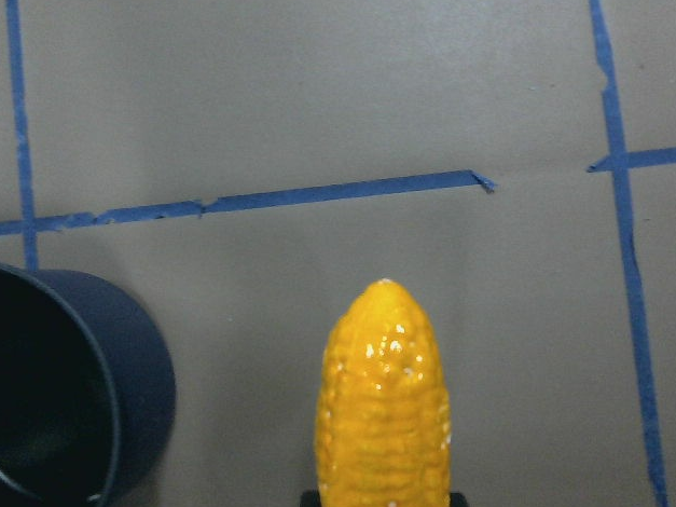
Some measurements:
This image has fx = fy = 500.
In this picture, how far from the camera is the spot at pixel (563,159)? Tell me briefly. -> Close to 12.4 in.
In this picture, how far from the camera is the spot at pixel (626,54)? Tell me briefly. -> Close to 12.3 in.
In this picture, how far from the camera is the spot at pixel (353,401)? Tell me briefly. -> Close to 5.9 in.
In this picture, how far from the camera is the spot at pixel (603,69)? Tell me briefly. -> Close to 12.4 in.
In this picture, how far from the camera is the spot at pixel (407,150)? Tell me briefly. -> Close to 12.9 in.
